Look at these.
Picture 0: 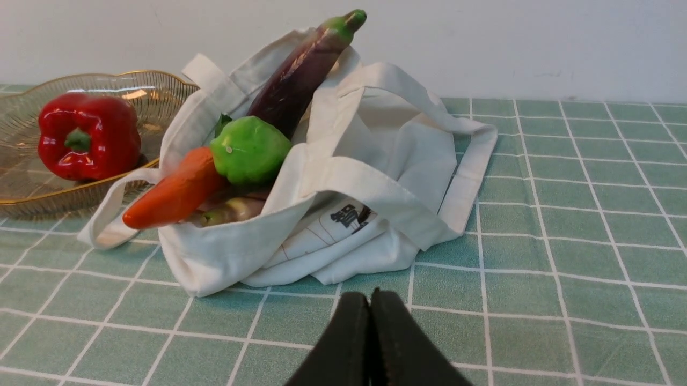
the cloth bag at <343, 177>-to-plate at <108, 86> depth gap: 0.230 meters.
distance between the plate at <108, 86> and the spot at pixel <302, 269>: 0.341 meters.
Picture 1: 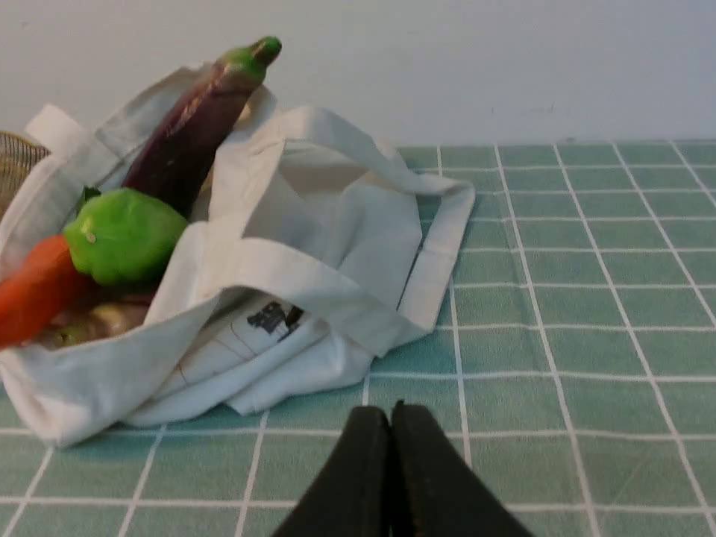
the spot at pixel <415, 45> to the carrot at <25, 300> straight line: 0.336 meters.
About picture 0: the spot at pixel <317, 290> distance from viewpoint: 0.322 meters.
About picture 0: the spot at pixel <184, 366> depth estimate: 0.280 meters.
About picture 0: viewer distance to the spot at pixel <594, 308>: 0.307 meters.
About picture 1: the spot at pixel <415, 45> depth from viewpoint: 0.507 meters.
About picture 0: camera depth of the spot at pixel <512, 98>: 0.544 meters.
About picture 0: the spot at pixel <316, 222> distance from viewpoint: 0.313 meters.
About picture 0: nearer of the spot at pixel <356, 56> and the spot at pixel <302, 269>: The spot at pixel <302, 269>.
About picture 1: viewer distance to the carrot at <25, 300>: 0.293 meters.
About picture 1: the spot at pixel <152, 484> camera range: 0.294 meters.
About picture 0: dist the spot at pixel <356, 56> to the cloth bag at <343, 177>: 0.138 meters.
